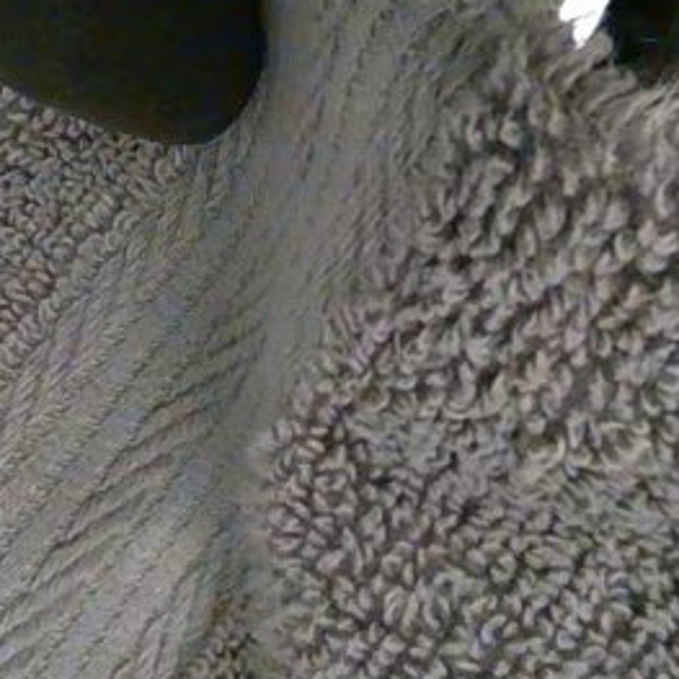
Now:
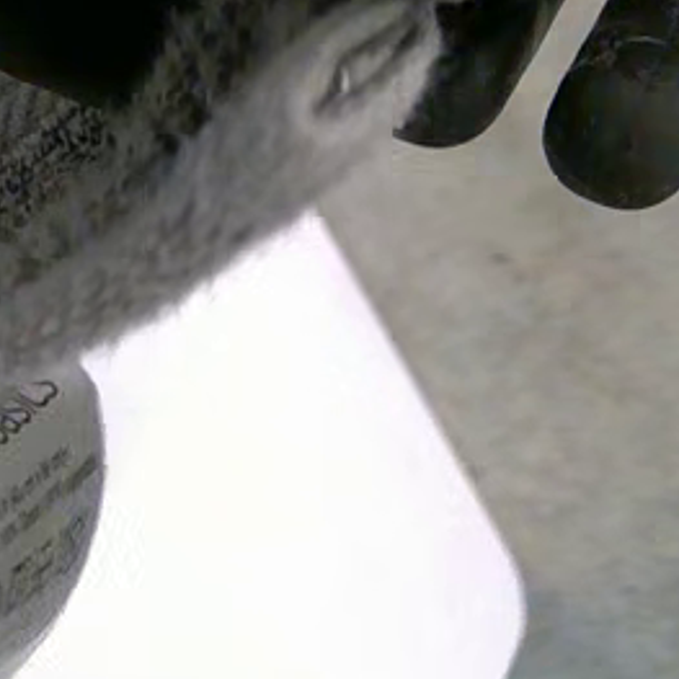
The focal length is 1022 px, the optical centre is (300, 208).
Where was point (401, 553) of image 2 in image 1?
out of view
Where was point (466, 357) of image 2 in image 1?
out of view
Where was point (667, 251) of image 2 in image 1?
out of view
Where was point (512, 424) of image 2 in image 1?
out of view
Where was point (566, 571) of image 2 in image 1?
out of view
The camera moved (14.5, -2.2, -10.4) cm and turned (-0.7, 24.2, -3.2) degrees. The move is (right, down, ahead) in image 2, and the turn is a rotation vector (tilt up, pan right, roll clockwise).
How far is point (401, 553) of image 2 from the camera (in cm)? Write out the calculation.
Match in image 1: out of view, so can't triangulate
Depth: about 63.5 cm
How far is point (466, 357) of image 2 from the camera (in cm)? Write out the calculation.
Match in image 1: out of view, so can't triangulate
Depth: about 74.0 cm
